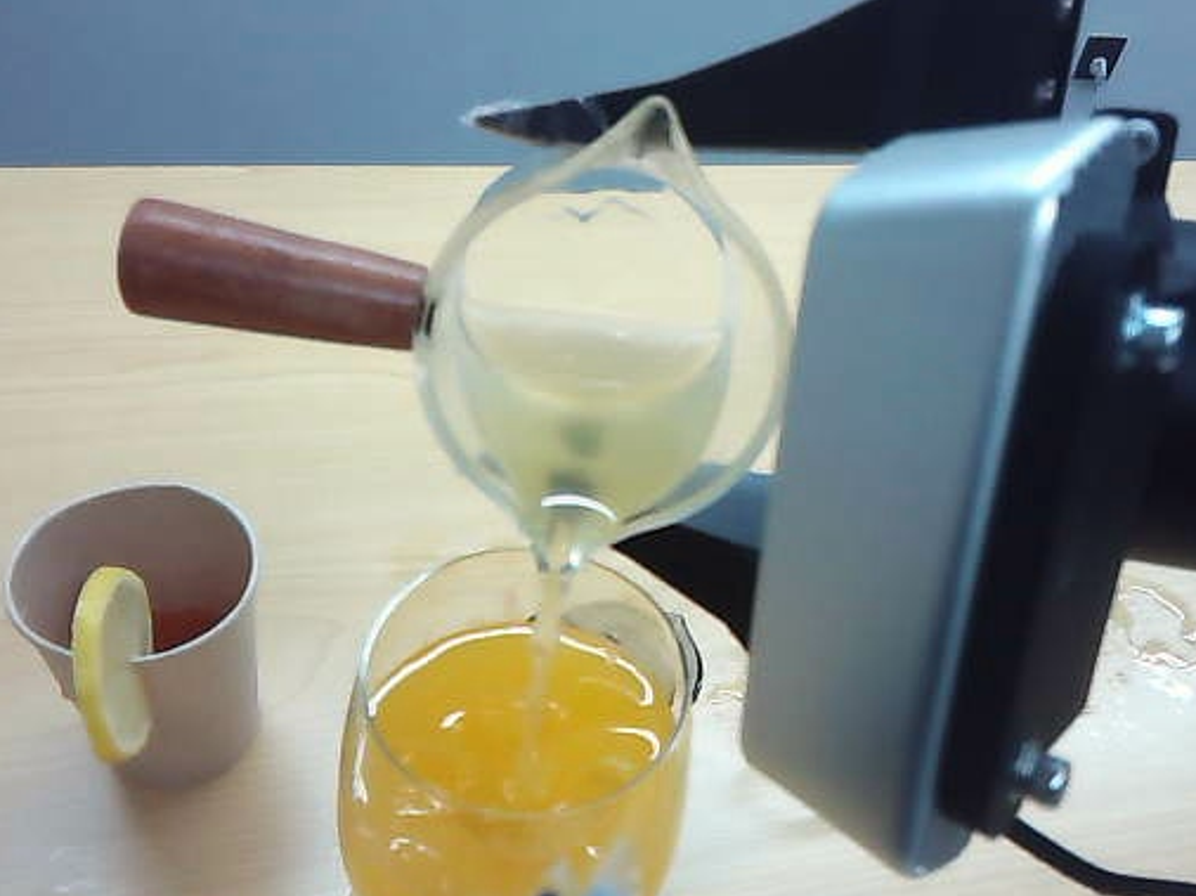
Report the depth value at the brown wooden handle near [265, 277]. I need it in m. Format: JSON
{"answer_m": 0.168}
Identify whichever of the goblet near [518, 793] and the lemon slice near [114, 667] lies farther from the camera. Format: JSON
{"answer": "lemon slice"}
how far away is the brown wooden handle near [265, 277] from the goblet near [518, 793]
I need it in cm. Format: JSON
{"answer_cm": 11.2}
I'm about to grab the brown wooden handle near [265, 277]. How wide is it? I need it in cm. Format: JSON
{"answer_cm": 1.6}
